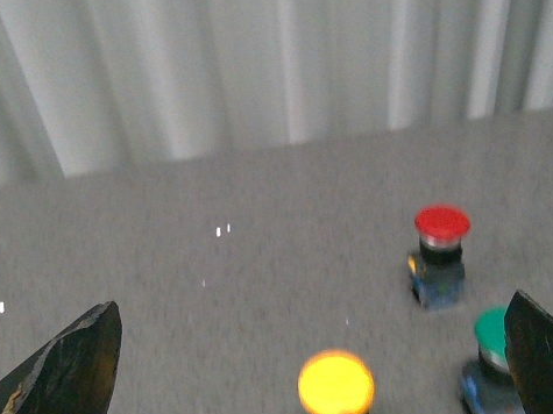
In the photo, the yellow button at 335,382 is found to the right of the gripper.
The distance separating the smaller red-capped button at 441,222 from the fingertips is 25 cm.
The yellow button at 335,382 lies ahead of the gripper tips, along the gripper axis, by 8 cm.
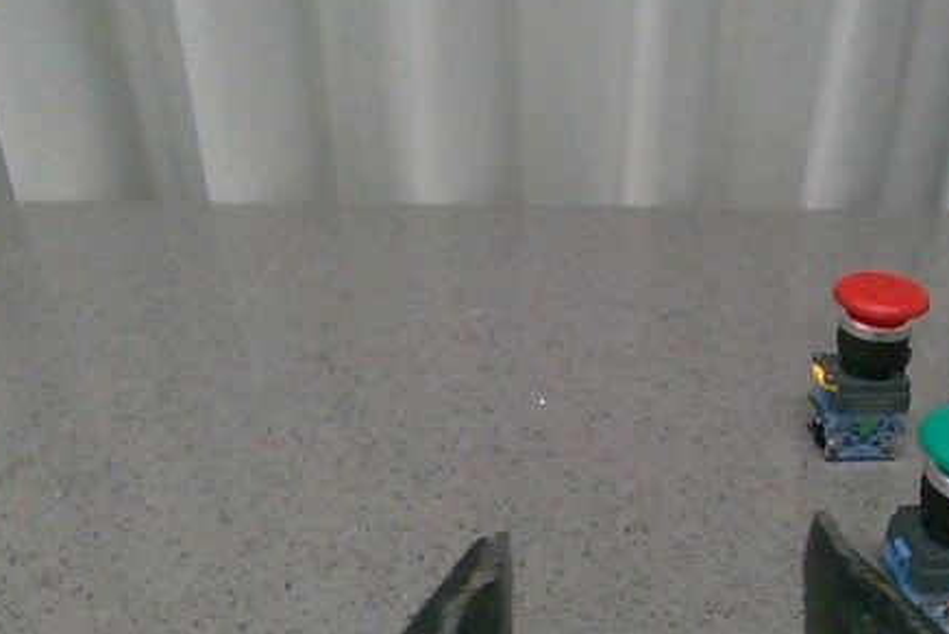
In the photo, the smaller red-capped button is found to the right of the gripper.
The smaller red-capped button lies ahead of the gripper tips, along the gripper axis, by 23 cm.
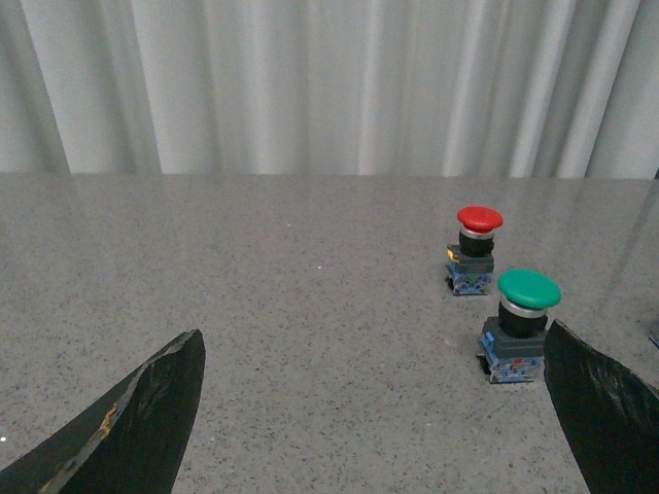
In the photo, the green-capped button at 529,288 is found to the right of the gripper.
The green-capped button at 529,288 lies ahead of the gripper tips, along the gripper axis, by 13 cm.
